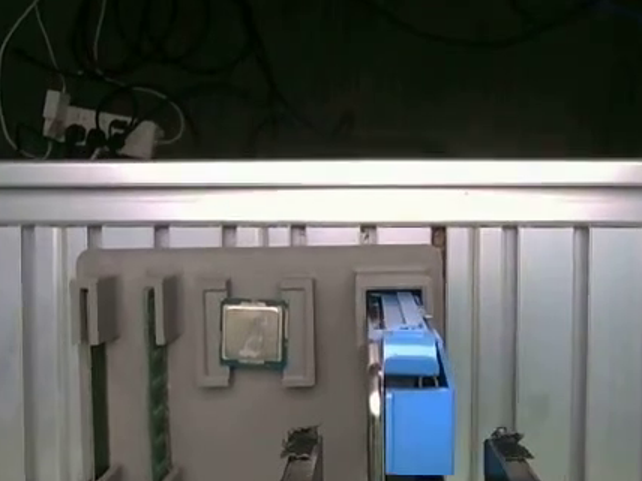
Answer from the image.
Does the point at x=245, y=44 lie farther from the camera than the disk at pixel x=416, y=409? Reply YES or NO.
YES
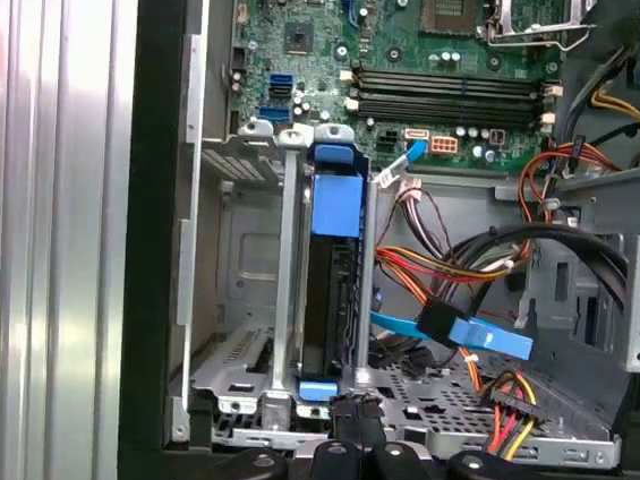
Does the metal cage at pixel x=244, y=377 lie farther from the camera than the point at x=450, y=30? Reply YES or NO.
NO
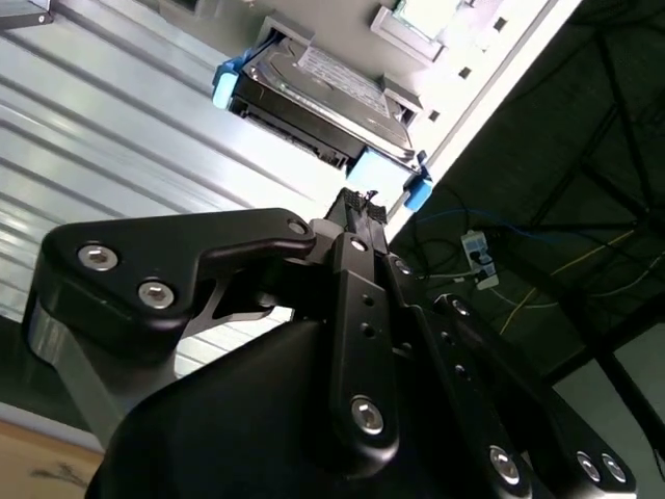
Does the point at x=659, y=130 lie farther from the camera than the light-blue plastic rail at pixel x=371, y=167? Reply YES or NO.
YES
